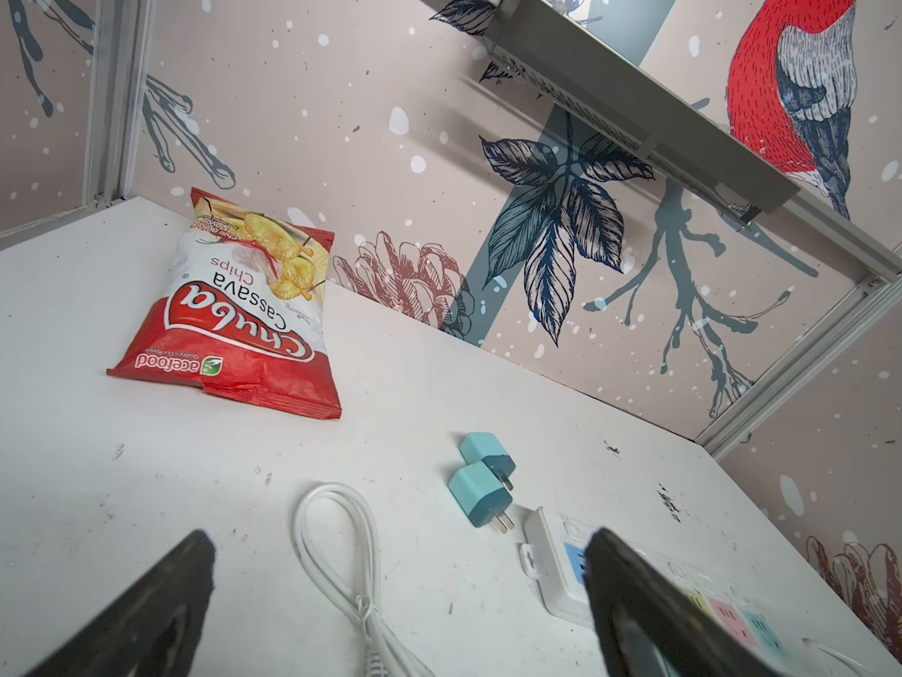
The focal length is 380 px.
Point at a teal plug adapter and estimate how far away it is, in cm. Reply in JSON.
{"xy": [480, 447], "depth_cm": 39.5}
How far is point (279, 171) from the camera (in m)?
0.572
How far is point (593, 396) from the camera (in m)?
0.781
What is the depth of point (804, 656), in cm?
36.5
